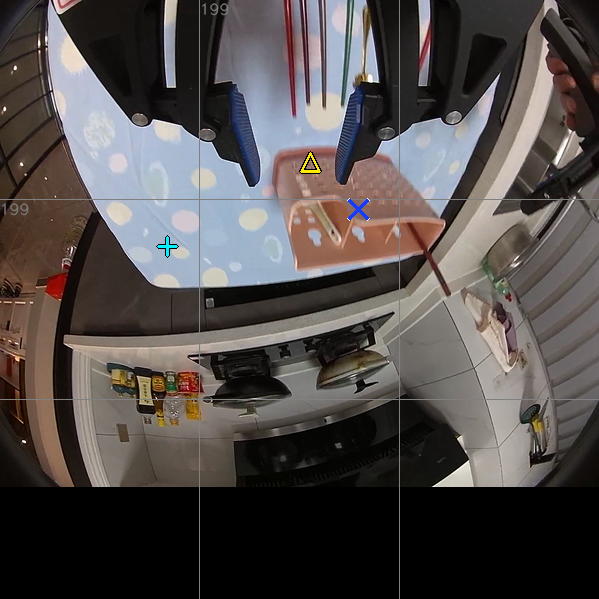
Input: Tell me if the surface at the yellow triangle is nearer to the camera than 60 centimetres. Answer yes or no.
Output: yes
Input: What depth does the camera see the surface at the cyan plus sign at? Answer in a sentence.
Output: Measured from the camera, the surface at the cyan plus sign is 36.0 centimetres away.
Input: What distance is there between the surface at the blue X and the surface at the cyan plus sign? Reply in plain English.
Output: Straight-line distance, the surface at the blue X to the surface at the cyan plus sign: 32.1 centimetres.
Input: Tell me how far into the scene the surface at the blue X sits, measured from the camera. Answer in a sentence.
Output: The surface at the blue X lies at roughly 21.9 centimetres from the camera.
